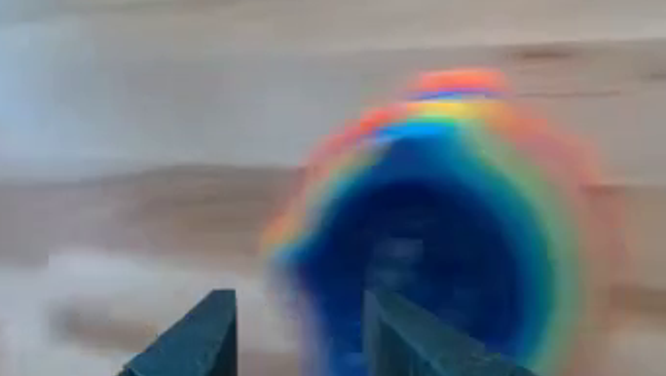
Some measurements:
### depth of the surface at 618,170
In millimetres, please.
205 millimetres

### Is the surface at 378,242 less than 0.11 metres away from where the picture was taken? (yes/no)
No

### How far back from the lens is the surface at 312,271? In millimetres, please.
164 millimetres

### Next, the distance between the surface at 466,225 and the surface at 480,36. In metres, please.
0.091 metres

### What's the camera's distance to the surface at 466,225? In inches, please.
6.0 inches

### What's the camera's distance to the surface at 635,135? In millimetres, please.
203 millimetres

